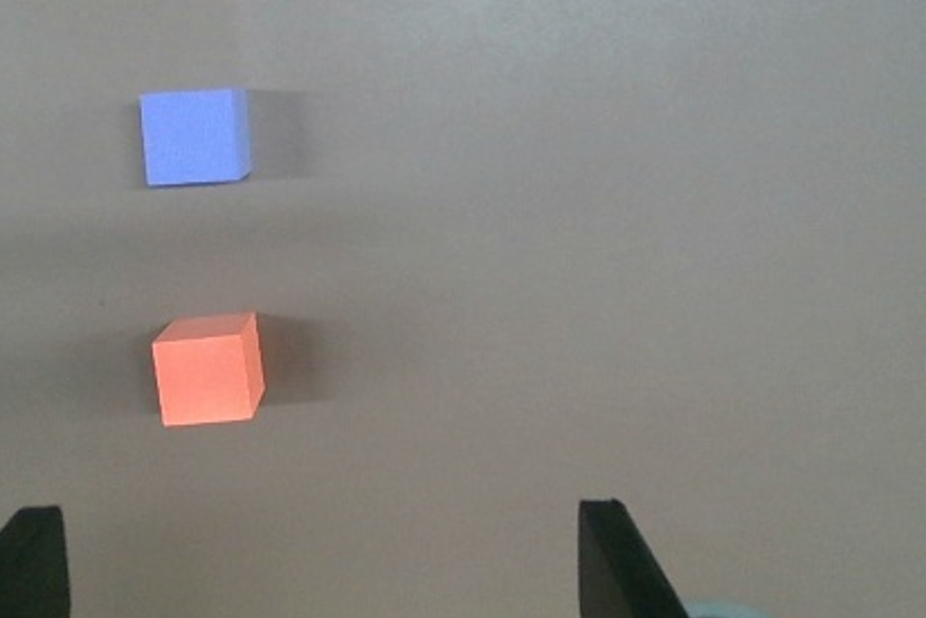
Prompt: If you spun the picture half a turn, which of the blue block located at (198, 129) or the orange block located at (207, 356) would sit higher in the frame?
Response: the orange block

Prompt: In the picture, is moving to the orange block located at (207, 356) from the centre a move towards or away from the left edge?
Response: towards

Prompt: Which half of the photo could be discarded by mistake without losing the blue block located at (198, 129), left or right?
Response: right

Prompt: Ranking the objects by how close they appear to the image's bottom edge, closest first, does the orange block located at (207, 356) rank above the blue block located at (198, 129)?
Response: yes

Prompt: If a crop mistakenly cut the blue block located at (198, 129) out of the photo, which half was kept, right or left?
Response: right

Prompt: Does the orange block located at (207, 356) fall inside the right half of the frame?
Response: no

